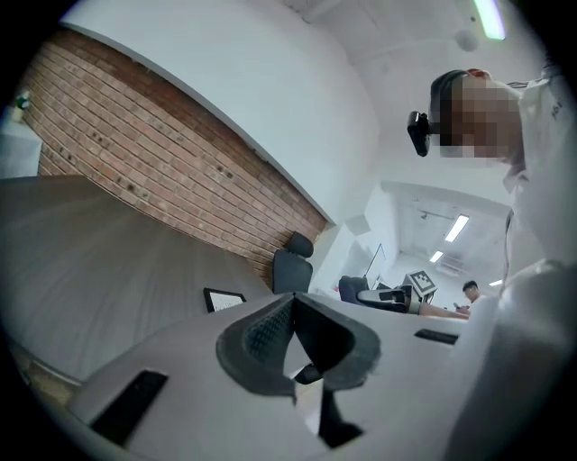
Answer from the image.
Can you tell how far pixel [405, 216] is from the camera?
290.7 cm

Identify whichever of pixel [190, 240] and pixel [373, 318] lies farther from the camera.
pixel [190, 240]

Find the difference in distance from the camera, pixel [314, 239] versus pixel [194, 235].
69.1 cm

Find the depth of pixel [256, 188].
90.6 cm

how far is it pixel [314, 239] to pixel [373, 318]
138.0 cm

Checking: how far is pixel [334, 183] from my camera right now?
118.6 cm

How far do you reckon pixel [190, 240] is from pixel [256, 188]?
53.3 cm

